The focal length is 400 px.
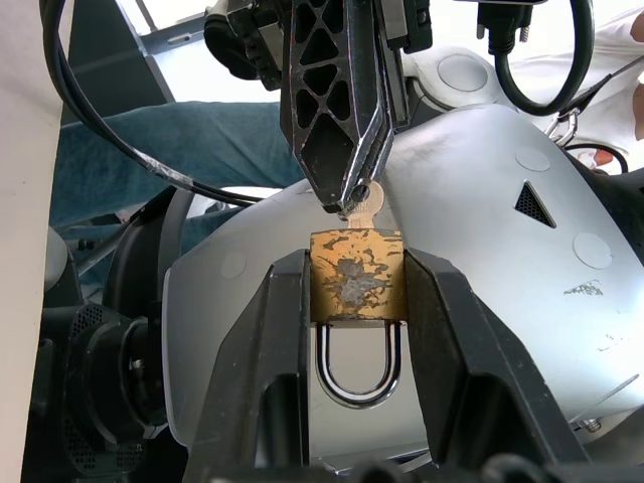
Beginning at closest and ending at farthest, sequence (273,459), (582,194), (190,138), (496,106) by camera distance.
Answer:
(273,459), (582,194), (496,106), (190,138)

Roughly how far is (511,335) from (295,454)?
0.042 meters

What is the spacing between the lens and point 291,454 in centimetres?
6.5

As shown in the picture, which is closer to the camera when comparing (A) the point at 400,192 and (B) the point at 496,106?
(A) the point at 400,192

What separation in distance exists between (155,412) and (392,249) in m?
0.220

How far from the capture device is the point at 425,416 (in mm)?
78

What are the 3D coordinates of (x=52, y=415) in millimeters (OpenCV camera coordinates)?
(-156, 99, 227)

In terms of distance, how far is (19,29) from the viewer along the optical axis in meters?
0.224

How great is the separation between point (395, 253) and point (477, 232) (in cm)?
10.1

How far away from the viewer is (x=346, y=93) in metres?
0.104

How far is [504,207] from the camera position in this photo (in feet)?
0.605

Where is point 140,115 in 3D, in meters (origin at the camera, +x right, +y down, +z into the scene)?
(-0.301, -0.214, 0.654)

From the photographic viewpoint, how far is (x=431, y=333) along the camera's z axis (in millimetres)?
75

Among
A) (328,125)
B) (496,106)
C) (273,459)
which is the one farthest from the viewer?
(496,106)

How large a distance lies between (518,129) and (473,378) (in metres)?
0.195

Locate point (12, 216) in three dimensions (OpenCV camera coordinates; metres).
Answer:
(-0.143, -0.013, 0.181)

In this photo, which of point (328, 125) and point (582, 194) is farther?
point (582, 194)

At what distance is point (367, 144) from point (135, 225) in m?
0.487

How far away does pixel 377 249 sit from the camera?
95 millimetres

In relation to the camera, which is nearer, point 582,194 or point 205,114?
point 582,194

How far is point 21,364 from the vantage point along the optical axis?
16.4 centimetres

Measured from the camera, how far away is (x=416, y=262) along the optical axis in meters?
0.090
